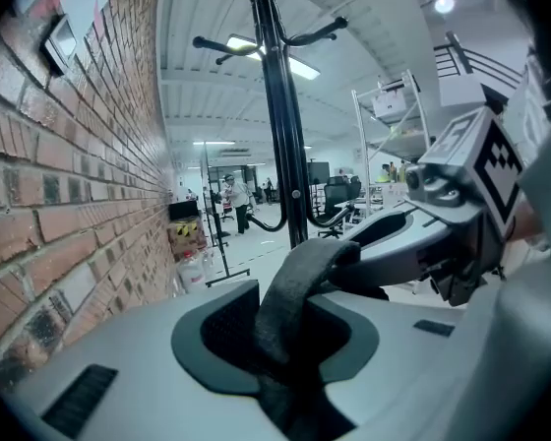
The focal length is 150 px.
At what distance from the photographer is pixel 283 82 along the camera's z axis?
0.175 metres

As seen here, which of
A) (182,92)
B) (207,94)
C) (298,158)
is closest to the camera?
(298,158)

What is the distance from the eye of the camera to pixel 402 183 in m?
1.036

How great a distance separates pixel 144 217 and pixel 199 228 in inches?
35.55

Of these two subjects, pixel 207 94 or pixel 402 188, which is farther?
pixel 207 94

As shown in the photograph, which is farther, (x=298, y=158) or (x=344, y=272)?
(x=298, y=158)

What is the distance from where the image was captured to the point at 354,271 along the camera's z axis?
0.100m

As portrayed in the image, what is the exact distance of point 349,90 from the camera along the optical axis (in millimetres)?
2176

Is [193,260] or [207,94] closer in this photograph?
[193,260]

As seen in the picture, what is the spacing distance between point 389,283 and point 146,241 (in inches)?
37.51

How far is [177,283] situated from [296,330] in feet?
5.153

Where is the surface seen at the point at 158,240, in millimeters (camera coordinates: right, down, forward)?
(-874, 165, 944)

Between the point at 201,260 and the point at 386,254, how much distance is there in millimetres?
1867

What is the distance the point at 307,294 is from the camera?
3.31 inches

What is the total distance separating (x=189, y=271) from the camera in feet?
4.885

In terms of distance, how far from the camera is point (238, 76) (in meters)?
1.662

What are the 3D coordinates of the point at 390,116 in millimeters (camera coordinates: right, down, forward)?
(1107, -970, 1020)

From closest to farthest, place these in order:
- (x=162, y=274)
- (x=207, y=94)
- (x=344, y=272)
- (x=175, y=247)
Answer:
(x=344, y=272), (x=162, y=274), (x=175, y=247), (x=207, y=94)

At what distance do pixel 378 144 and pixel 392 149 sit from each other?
43.5 cm

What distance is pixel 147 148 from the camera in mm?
828

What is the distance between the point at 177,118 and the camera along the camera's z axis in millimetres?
2452

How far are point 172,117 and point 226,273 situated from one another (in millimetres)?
3329

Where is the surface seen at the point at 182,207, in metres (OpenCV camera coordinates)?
(-1.343, -0.178, 1.927)
